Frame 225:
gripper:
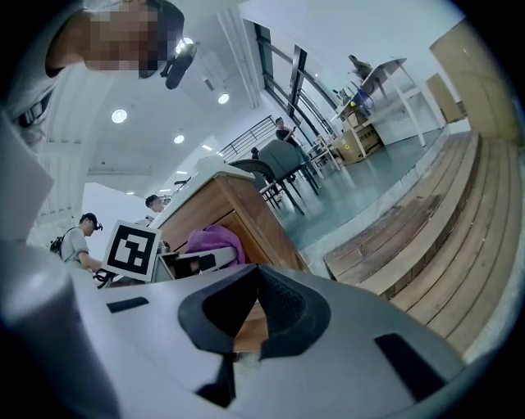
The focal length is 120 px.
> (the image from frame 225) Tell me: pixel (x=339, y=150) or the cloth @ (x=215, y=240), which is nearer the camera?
the cloth @ (x=215, y=240)
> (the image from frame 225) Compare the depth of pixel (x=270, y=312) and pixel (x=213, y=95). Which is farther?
pixel (x=213, y=95)
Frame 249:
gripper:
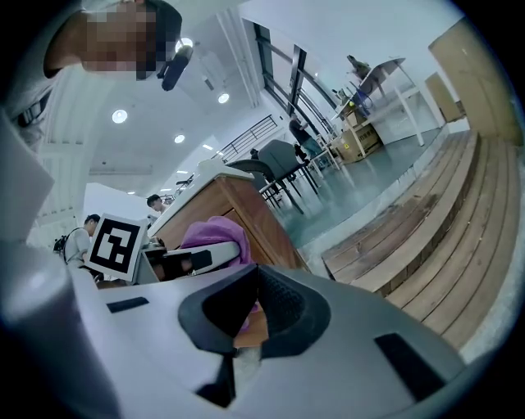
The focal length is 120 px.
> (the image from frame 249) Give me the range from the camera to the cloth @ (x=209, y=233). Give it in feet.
0.6 ft
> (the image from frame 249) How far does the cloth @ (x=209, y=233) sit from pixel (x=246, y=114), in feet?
23.3 ft
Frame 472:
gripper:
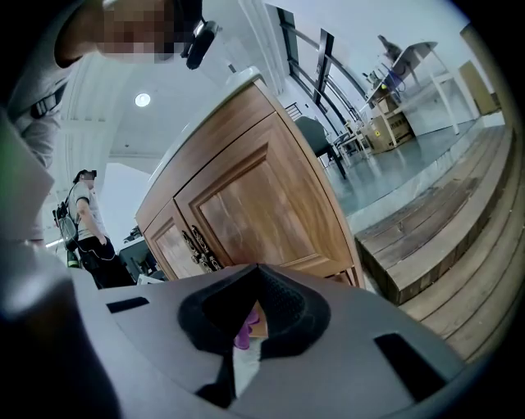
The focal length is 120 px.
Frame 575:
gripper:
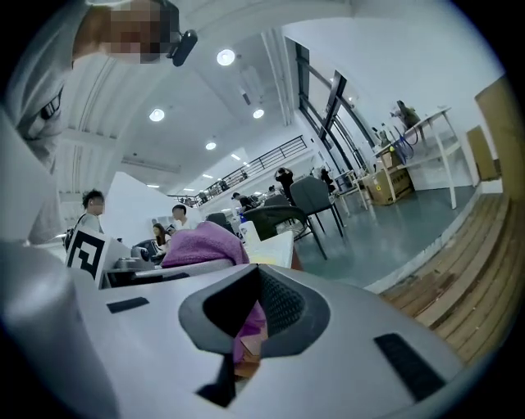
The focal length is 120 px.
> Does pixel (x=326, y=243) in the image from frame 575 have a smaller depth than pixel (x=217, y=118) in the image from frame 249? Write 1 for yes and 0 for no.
1
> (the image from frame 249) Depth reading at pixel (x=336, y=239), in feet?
2.0 ft
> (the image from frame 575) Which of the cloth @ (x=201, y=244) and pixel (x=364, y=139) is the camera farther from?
pixel (x=364, y=139)
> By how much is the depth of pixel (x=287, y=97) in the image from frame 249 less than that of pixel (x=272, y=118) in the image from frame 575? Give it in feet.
6.0 ft
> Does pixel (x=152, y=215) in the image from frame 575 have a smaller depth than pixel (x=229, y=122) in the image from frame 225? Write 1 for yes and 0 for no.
1
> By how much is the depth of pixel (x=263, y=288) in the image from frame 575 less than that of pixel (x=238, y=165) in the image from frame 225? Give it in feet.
2.2 ft
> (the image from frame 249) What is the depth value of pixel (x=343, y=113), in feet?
4.6 ft
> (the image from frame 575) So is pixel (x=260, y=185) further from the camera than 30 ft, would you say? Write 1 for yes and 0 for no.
0
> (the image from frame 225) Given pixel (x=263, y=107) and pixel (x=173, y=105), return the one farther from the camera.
pixel (x=263, y=107)
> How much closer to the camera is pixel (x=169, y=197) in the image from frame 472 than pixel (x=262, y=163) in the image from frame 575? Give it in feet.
19.2 ft
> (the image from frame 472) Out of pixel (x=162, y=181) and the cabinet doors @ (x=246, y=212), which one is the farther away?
pixel (x=162, y=181)
